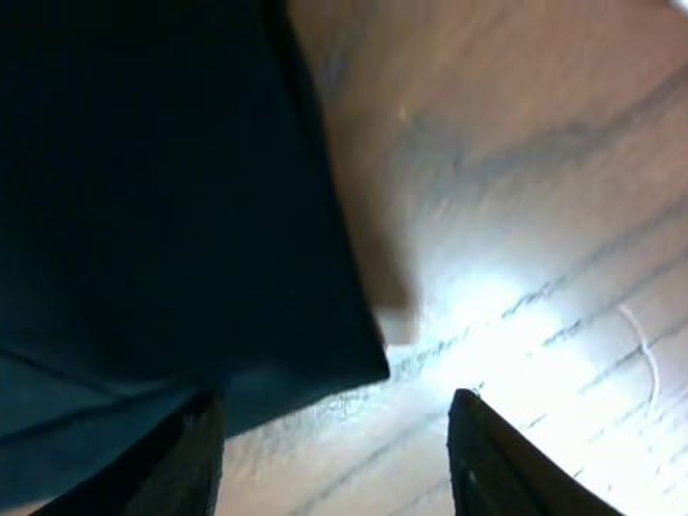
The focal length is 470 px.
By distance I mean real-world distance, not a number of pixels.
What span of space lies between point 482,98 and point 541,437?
0.290 ft

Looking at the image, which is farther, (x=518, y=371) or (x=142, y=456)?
(x=518, y=371)

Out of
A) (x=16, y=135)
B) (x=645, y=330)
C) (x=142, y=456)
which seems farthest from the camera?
(x=645, y=330)

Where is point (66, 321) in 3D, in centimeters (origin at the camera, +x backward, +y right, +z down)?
(-10.5, -6.3, 1.5)

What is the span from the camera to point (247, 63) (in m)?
0.089

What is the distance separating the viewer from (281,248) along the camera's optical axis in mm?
102

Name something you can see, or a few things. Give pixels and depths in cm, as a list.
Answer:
- black leg hem [98,215]: 9.7 cm

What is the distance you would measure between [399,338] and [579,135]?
0.194 ft

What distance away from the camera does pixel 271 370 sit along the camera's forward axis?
0.112m

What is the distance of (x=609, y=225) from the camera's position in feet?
0.340

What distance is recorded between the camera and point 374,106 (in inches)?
3.67

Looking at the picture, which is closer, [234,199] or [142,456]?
[142,456]

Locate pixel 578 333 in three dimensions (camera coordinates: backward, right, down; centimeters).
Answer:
(-11.3, 5.7, 1.8)

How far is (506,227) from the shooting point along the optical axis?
10.3 cm

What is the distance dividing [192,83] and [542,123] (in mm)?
71

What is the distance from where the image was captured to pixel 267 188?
9.7 centimetres

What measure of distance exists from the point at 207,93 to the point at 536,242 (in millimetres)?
77

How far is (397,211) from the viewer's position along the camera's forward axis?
10.1 cm
